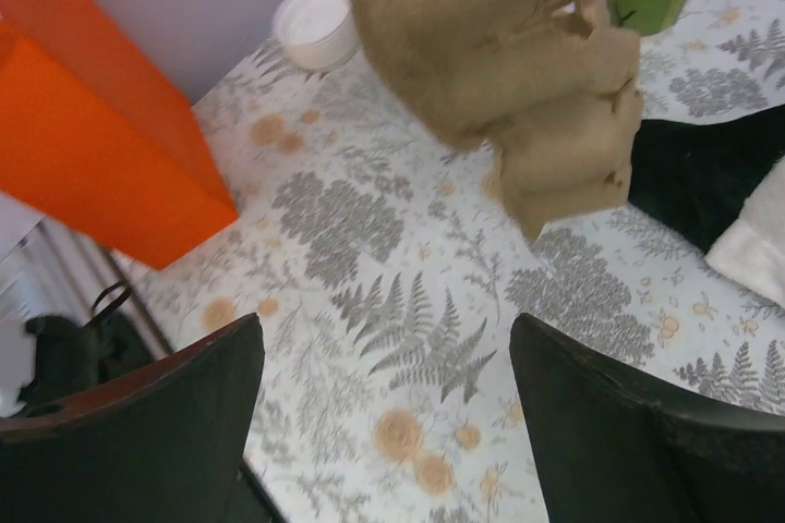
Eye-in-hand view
How far are the gripper fingertips from the bag at (x=58, y=119)? Answer in a sentence.
It measures 32.3 cm.
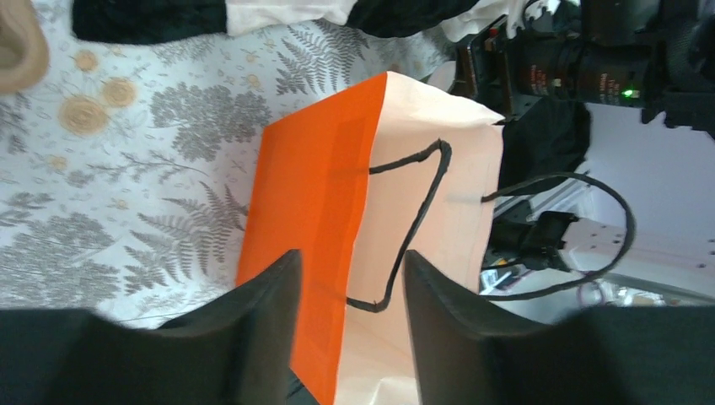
How far are the gripper fingertips from the orange paper bag at (x=331, y=211)? Answer in a sentence.
It measures 9.7 cm.
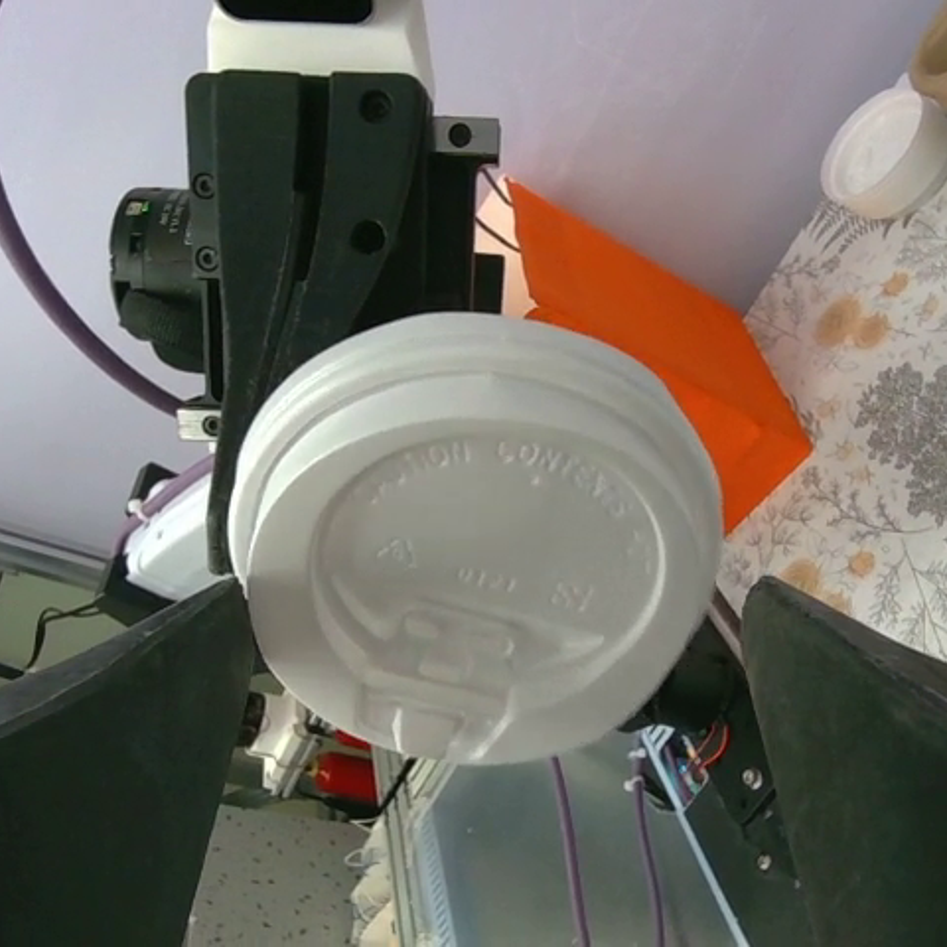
How far are the gripper fingertips from the white lid at (x=472, y=523)? Answer in a sentence.
It measures 2.0 cm.
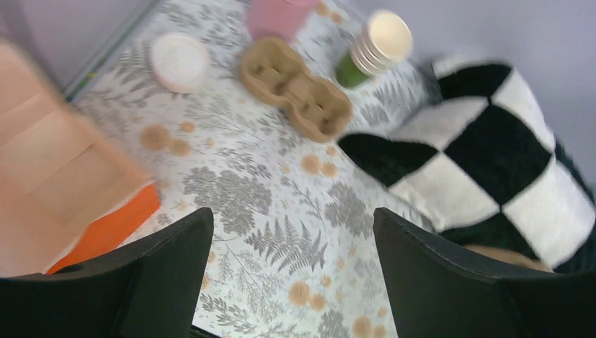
How far are the gripper fingertips from the white lid at (x=178, y=52)? Answer in a sentence.
It measures 44.4 cm.
